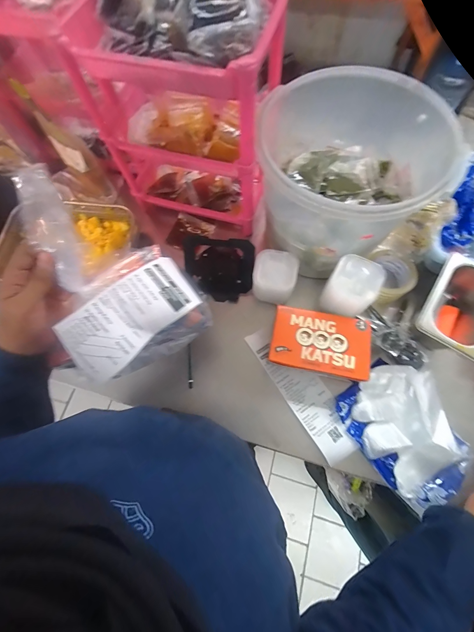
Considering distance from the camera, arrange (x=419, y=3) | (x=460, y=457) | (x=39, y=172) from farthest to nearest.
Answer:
(x=419, y=3), (x=39, y=172), (x=460, y=457)

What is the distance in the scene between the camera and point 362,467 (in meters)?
0.49

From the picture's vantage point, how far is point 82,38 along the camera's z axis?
1.303ft

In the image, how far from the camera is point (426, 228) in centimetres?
50.1

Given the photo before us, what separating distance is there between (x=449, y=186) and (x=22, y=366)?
0.57m

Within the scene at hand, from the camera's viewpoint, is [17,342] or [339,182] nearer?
[17,342]

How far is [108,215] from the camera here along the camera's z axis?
2.048 feet

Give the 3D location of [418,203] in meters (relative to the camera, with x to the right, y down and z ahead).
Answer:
(0.241, -0.151, 0.355)

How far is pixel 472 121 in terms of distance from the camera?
1.74 m

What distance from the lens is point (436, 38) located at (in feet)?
3.91

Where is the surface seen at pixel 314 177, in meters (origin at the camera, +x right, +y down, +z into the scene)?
(0.155, -0.278, 0.530)

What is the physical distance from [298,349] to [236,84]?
0.40m

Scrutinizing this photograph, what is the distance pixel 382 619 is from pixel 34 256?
20.57 inches

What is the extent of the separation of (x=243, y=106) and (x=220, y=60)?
57mm

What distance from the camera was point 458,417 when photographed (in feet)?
1.79

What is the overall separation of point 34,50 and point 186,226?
1.415 ft

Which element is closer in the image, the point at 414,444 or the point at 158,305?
the point at 158,305

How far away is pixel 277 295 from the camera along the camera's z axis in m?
0.56

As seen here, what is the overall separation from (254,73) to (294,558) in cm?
146.9

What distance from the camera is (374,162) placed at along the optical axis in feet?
1.73

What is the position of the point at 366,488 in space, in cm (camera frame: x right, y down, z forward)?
(35.7, 47.3, 78.7)

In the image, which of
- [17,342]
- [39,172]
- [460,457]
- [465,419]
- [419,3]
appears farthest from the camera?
[419,3]

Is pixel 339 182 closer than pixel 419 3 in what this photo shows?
Yes
